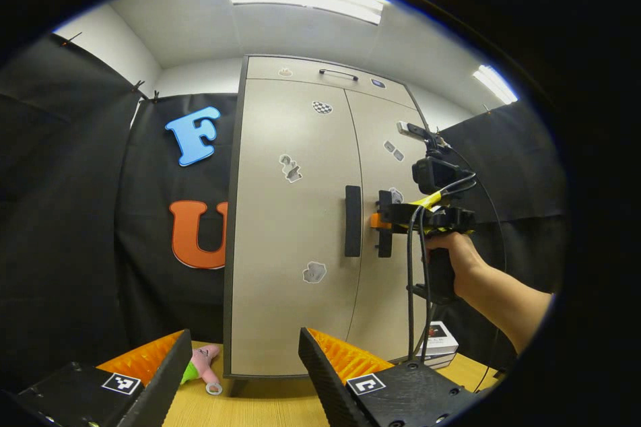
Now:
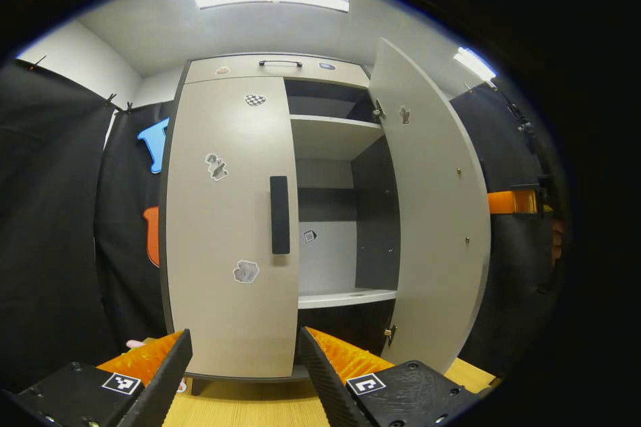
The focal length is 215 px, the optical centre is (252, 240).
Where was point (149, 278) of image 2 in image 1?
[173, 275]
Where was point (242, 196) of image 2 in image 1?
[315, 200]
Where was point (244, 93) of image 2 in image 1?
[310, 99]
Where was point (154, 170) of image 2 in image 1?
[183, 163]
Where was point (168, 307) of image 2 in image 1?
[229, 306]
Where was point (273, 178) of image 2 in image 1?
[348, 187]
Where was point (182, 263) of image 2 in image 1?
[251, 263]
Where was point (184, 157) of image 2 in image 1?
[256, 155]
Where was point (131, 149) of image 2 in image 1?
[158, 139]
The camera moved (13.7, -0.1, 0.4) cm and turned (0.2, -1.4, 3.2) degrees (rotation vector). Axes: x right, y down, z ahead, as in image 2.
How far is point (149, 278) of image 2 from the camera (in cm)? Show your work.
In image 1: (173, 275)
Lens distortion: too large to triangulate
Depth ≈ 80.9 cm
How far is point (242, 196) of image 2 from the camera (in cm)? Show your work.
In image 1: (315, 200)
Lens distortion: too large to triangulate
Depth ≈ 36.8 cm
